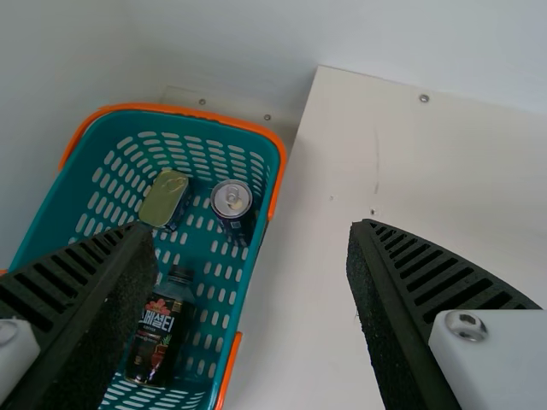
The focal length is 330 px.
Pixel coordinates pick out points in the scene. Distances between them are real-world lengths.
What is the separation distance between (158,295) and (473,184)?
46.2 cm

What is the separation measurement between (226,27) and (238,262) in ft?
1.221

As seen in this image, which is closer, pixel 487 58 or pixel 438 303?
pixel 438 303

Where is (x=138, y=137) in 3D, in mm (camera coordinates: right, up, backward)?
(-198, 91, -489)

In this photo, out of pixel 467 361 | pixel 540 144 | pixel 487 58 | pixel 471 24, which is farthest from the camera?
pixel 540 144

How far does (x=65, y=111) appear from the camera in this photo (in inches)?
18.58

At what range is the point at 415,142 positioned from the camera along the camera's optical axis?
0.475 metres

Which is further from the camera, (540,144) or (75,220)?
(540,144)

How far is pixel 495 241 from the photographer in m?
0.422

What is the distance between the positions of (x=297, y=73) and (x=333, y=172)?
0.667 ft

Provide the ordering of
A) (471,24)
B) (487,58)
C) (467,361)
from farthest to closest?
(487,58), (471,24), (467,361)

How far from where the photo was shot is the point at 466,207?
439 mm

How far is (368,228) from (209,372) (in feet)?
1.552

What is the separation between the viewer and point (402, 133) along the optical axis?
0.480 meters

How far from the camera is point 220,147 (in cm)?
48.7

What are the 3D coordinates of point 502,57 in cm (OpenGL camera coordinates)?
(29.7, 18.4, -42.8)

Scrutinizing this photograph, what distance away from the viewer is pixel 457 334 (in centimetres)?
6.5

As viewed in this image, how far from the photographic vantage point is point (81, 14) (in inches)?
17.72

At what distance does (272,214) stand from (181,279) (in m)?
0.208

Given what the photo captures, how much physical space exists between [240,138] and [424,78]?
288mm

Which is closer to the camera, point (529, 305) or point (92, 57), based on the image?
point (529, 305)

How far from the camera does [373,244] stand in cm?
10.4

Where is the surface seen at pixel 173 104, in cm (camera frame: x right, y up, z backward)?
(-20.1, 19.2, -67.0)
